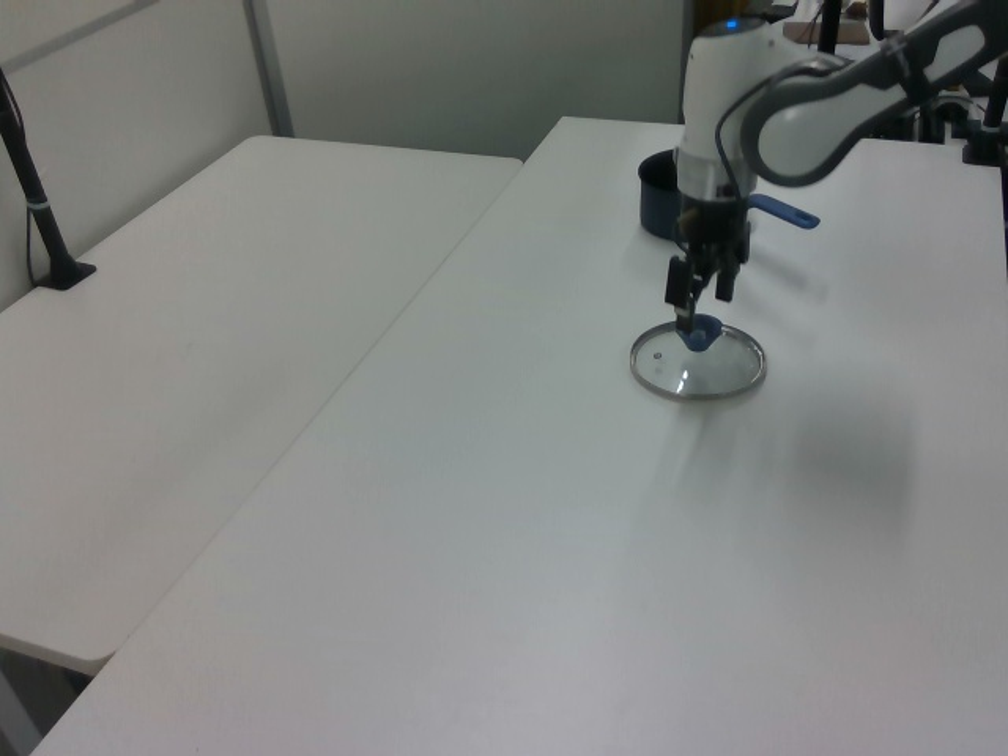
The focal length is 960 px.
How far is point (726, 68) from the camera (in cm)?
96.8
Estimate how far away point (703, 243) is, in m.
1.085
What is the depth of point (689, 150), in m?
1.036
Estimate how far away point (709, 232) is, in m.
1.075
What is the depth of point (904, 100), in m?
0.861
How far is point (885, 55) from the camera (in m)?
0.850
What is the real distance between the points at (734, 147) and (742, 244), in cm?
17.8
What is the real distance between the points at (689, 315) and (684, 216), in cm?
11.7
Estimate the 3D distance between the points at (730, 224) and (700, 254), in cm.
4.8
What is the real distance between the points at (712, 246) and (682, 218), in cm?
4.8
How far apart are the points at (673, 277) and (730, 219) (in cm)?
8.9
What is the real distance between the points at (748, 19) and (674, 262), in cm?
26.3
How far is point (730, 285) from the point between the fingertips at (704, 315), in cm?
5.1
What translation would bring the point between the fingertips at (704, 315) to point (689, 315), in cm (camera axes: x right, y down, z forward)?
-2.9, 0.3, -4.8
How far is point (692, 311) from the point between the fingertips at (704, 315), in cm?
6.0
